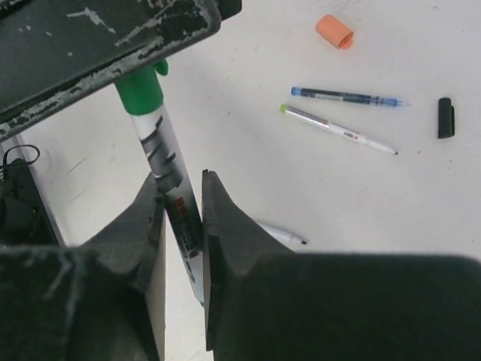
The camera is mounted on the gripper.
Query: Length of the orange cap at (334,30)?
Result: 0.047m
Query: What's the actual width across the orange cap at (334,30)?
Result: 0.027m
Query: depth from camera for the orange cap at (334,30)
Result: 0.449m
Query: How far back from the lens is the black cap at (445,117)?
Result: 0.380m
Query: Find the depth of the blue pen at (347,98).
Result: 0.426m
